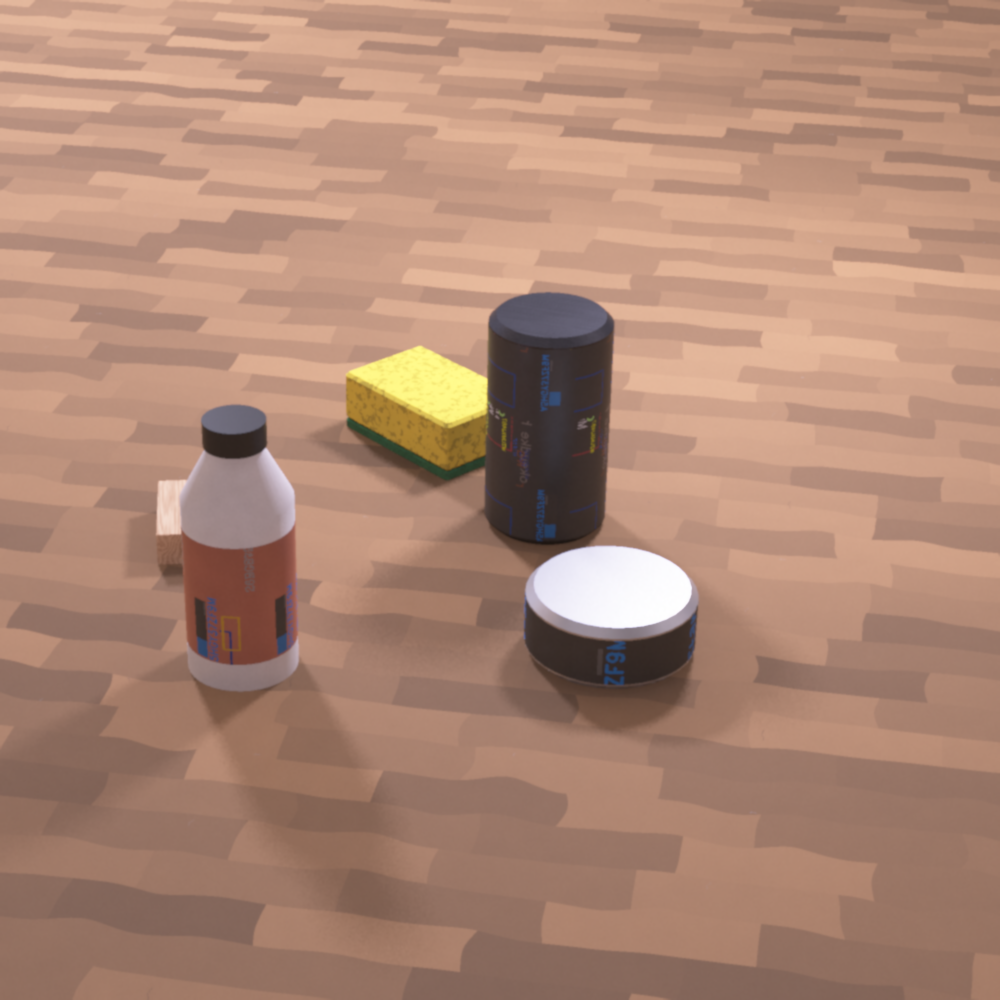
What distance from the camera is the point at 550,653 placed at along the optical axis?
108.2cm

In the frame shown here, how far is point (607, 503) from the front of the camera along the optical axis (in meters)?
1.244

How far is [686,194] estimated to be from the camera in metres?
1.662

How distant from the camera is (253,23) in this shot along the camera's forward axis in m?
2.010

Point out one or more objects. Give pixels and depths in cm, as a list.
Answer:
- sponge (421,410): 126.0 cm

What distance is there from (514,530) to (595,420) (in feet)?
0.249

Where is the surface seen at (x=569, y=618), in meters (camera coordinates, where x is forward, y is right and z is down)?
(1.071, 0.033, 0.057)

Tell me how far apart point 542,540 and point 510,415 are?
73 millimetres

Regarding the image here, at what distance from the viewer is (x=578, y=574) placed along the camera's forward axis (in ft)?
3.633

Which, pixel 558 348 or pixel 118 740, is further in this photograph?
pixel 558 348

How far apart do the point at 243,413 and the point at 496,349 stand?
0.568ft

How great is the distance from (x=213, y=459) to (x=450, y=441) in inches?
9.59

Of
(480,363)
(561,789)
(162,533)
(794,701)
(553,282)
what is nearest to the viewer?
(561,789)

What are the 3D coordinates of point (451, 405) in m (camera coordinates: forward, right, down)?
(1.266, -0.027, -0.053)

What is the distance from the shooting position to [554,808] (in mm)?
997

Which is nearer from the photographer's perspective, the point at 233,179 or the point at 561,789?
the point at 561,789

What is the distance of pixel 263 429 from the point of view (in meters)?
1.030

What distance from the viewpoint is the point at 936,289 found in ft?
4.975
